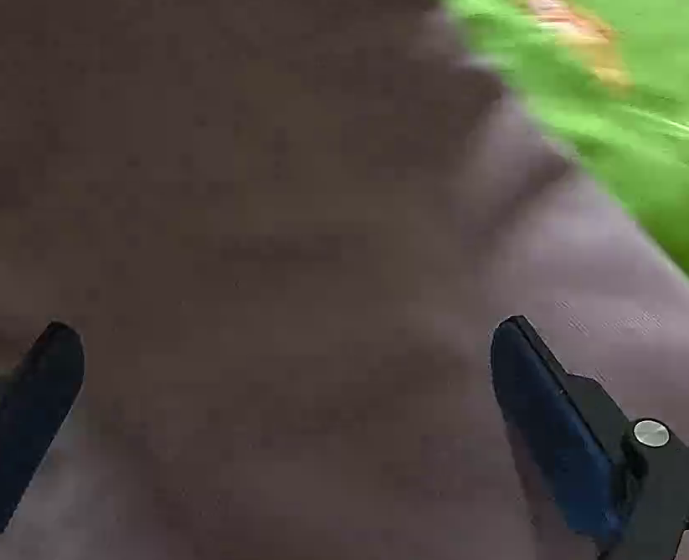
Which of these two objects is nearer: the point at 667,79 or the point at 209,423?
the point at 209,423

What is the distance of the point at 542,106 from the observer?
0.164 metres

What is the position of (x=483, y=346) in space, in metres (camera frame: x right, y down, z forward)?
(0.034, 0.017, 0.123)

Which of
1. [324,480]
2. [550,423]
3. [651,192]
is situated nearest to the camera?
[550,423]

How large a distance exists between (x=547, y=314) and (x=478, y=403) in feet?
0.093

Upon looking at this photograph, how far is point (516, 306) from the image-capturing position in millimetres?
126

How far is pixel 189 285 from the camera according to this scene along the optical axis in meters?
0.117

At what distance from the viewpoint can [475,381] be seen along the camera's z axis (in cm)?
12.0

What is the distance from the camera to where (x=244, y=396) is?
0.113 metres

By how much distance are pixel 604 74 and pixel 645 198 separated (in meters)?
0.052

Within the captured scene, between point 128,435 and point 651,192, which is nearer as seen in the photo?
point 128,435

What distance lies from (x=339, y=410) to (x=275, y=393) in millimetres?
15

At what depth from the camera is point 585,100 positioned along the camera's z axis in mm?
167

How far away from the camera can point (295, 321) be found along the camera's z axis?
0.120 meters

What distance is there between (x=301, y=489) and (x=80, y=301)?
0.065 m

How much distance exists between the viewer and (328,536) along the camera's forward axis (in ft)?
0.340

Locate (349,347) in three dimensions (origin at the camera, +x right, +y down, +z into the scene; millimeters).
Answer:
(1, 16, 119)
